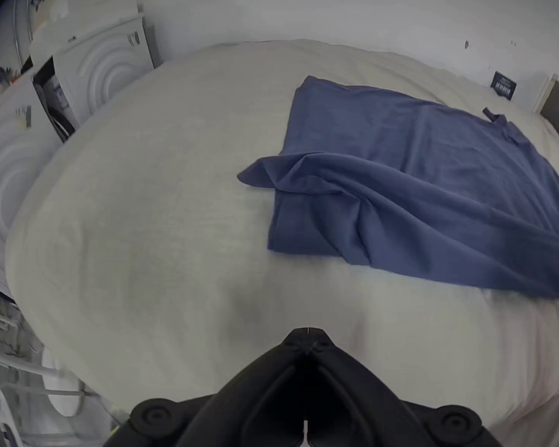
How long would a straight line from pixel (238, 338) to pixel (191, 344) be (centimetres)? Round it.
4 cm.
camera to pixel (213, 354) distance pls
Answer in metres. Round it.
0.13 m.
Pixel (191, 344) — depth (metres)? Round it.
0.14 m.
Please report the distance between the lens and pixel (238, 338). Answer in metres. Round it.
0.14 m.
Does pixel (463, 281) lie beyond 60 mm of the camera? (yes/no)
Yes.
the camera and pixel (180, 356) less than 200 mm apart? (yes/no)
Yes.
